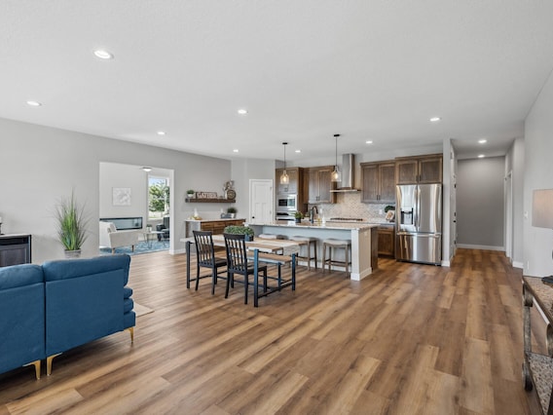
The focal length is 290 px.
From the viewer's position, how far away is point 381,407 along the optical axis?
6.31ft

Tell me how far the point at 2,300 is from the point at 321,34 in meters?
3.08

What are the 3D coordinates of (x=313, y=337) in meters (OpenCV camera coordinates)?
(0.37, 1.29, 2.91)

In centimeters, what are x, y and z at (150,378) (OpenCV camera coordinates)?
(-96, 129, 217)

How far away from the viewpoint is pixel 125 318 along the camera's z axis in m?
2.66

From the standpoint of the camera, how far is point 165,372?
7.39ft

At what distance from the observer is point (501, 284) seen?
16.1ft

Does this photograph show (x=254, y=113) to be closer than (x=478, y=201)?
Yes

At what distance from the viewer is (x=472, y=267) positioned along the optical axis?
628 centimetres

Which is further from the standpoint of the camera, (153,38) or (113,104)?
(113,104)

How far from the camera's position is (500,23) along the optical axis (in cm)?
235

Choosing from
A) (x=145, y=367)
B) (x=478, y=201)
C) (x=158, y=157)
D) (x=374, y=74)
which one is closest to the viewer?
(x=145, y=367)

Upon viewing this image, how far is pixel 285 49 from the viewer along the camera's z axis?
2.61 m

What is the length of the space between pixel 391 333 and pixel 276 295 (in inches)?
66.5

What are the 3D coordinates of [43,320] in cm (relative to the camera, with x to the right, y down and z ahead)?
(-176, 85, 212)

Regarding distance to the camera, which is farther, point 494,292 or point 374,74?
point 494,292

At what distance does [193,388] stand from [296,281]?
3.08m

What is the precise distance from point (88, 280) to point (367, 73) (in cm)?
334

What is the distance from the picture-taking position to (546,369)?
1.92 m

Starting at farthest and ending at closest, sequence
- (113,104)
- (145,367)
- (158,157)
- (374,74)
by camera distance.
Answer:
(158,157)
(113,104)
(374,74)
(145,367)

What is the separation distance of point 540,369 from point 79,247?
6.45 meters

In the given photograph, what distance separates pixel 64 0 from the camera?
6.36 ft

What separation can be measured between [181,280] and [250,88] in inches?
132
